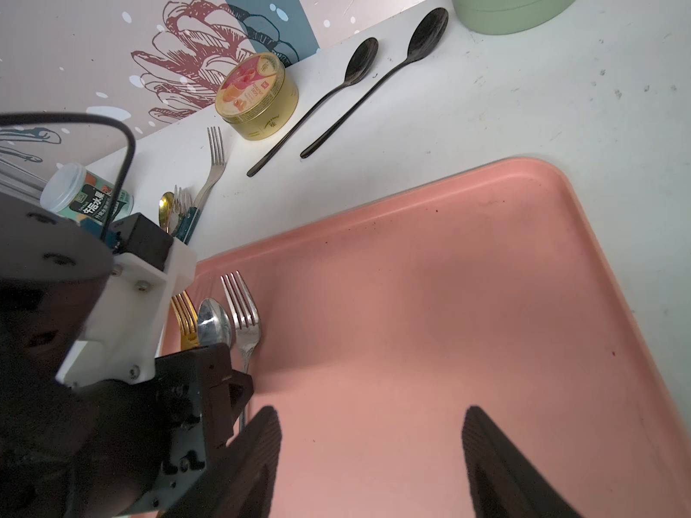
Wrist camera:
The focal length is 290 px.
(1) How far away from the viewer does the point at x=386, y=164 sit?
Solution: Roughly 28.6 cm.
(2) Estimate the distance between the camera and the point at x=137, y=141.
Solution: Roughly 52.5 cm.
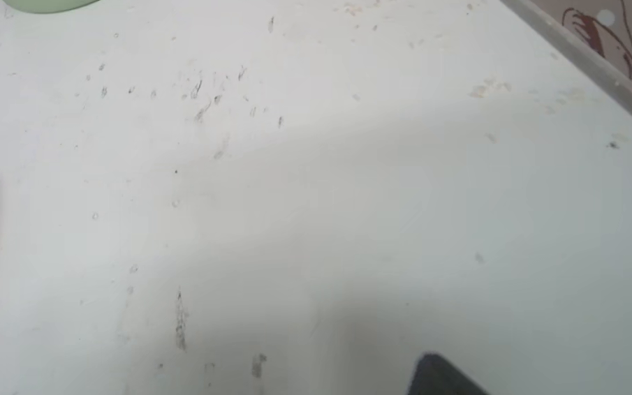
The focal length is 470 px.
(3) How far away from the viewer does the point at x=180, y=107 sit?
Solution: Roughly 26.1 cm.
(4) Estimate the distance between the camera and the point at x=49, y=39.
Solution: Roughly 29.6 cm.
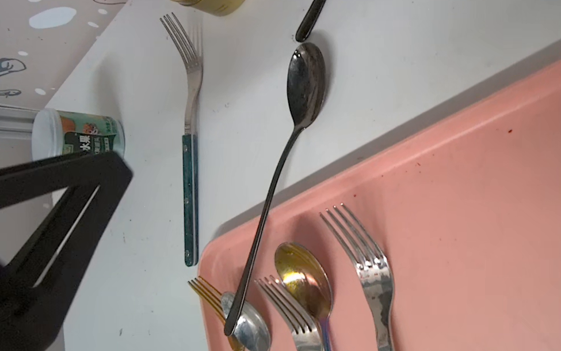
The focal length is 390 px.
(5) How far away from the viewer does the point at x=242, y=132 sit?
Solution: Roughly 34.0 cm.
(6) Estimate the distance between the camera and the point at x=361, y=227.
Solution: Roughly 24.5 cm.
